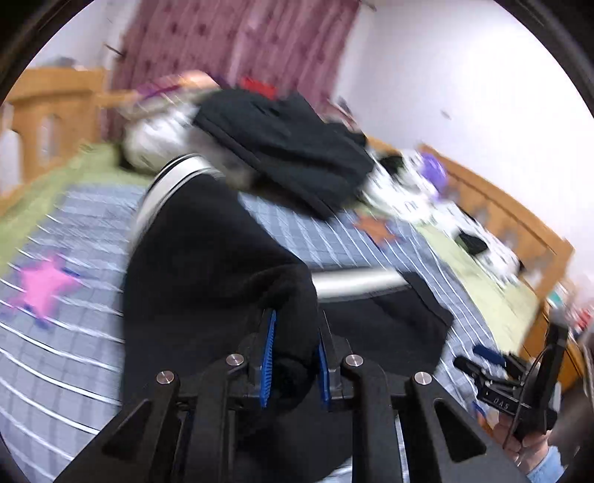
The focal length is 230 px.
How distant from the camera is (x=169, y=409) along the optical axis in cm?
4.8

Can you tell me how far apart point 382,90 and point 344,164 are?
1.95 metres

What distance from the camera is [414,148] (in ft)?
4.87

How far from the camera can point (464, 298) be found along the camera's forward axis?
1.495 ft

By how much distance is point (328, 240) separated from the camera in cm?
49.3

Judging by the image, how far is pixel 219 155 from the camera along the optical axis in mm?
543

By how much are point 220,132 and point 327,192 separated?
30.2cm

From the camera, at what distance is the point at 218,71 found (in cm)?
156.3

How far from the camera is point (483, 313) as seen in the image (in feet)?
1.43

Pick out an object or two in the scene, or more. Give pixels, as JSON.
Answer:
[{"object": "pants", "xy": [208, 260]}]

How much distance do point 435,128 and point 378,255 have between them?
153.4cm

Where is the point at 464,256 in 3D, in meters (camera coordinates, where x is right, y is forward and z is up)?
(0.721, 0.764, 0.006)

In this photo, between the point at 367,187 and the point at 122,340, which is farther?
the point at 367,187

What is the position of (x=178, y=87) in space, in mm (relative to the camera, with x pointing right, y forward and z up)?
(-345, 480, 516)

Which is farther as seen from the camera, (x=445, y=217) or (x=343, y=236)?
(x=445, y=217)

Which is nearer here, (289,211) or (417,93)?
(289,211)

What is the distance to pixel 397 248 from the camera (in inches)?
22.95

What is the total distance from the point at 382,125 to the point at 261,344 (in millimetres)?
2255
